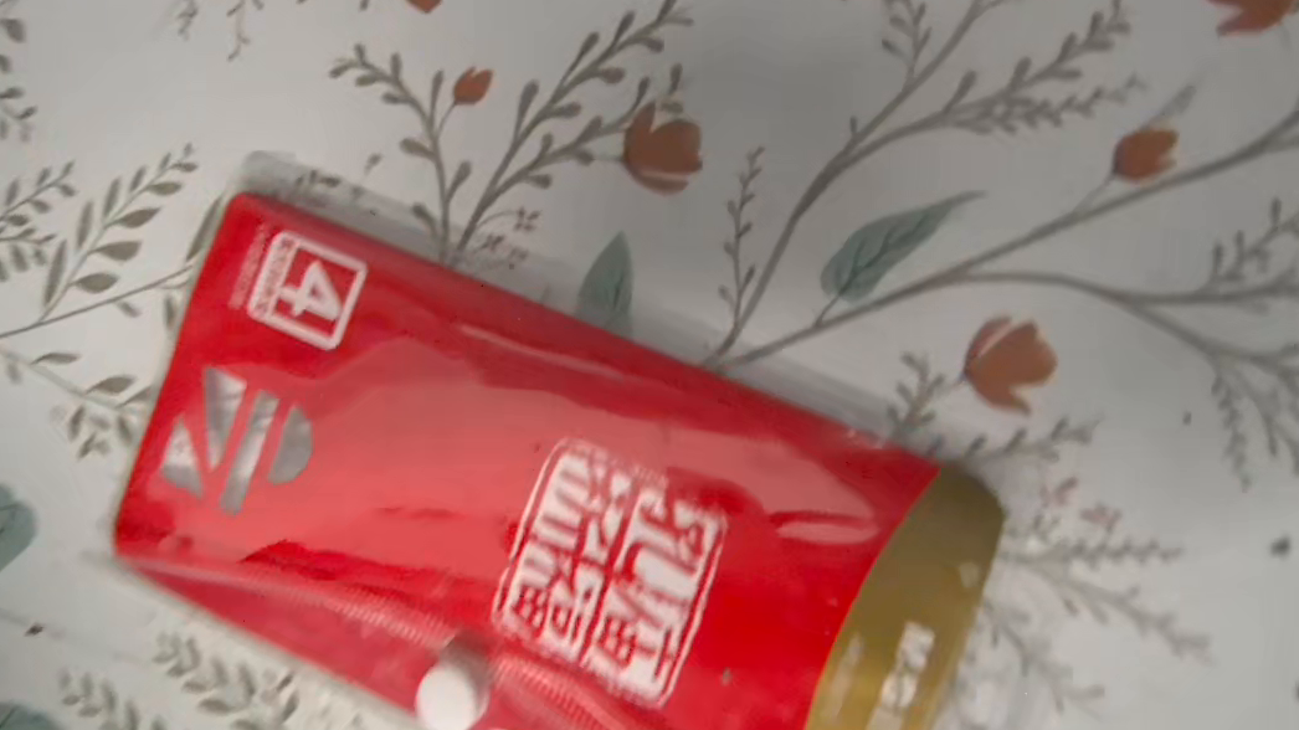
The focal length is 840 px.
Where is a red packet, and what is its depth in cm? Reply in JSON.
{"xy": [652, 582], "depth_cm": 15.2}
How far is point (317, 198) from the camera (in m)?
0.18
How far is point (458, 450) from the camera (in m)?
0.16
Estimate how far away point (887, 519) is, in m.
0.15
